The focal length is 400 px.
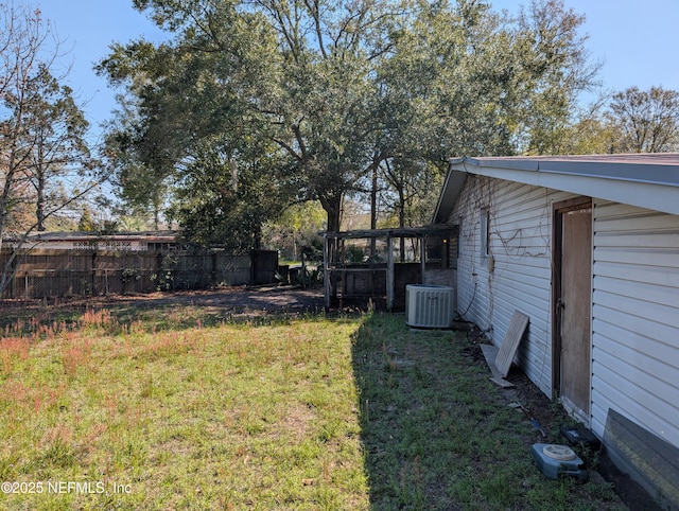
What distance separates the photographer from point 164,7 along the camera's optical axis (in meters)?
11.4

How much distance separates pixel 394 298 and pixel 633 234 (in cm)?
790

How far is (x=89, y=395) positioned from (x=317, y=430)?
2795mm

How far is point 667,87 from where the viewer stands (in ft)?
63.4

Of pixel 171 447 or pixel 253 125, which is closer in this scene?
pixel 171 447

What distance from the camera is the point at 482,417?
154 inches

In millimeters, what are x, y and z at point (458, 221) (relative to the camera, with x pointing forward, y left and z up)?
(9984, -2992, 864)

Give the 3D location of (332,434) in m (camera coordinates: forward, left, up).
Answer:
(3.59, 0.06, -1.61)

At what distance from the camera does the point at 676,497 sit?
6.81 feet

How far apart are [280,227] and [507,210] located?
21.1 meters

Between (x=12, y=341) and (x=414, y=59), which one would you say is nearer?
(x=12, y=341)

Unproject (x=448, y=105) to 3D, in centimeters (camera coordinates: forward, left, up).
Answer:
(1125, -307, 424)

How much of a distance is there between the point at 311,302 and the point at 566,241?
8627 millimetres

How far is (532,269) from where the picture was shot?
486cm

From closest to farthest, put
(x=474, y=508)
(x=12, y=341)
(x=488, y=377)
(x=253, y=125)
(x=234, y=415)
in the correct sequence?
(x=474, y=508), (x=234, y=415), (x=488, y=377), (x=12, y=341), (x=253, y=125)

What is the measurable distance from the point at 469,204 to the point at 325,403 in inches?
231

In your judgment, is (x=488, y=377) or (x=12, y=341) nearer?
(x=488, y=377)

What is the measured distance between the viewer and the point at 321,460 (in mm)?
3158

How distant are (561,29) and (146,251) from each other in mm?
18037

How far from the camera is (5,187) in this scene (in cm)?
739

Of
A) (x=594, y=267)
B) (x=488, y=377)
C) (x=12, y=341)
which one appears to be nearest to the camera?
(x=594, y=267)

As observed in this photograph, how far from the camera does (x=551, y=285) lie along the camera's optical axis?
4.25m

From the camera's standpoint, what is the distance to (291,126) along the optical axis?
1120cm
